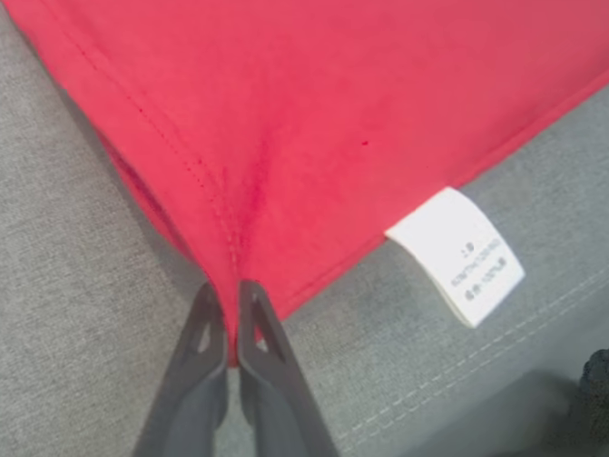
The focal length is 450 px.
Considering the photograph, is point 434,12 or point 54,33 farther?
point 434,12

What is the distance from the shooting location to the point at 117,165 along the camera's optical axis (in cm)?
14.5

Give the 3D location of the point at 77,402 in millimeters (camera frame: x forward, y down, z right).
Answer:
(125, 53, -69)

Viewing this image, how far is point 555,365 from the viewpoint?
6.87 inches

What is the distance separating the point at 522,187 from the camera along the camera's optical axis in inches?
7.72

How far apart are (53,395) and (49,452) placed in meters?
0.016

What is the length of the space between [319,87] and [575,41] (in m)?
0.110

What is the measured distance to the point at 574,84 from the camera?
19.0 centimetres

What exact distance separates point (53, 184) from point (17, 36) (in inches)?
2.43

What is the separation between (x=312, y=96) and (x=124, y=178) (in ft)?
0.235

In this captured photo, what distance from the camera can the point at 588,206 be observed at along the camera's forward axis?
0.670ft

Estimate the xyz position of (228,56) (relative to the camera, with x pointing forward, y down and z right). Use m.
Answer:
(0.165, -0.062, -0.028)

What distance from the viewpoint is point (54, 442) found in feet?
0.392

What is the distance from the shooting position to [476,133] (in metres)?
0.170

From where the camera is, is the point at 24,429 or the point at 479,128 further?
the point at 479,128

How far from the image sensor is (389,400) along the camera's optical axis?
15.2 centimetres

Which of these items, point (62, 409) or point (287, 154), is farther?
point (287, 154)
